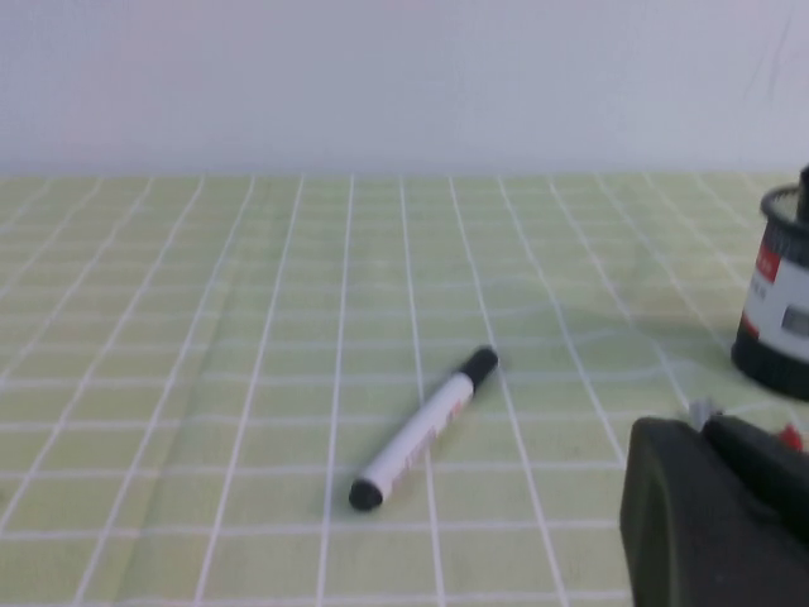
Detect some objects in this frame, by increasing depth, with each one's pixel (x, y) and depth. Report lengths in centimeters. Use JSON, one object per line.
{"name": "white marker pen", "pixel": [377, 482], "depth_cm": 35.2}
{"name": "black and white container", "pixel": [770, 347], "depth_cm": 42.5}

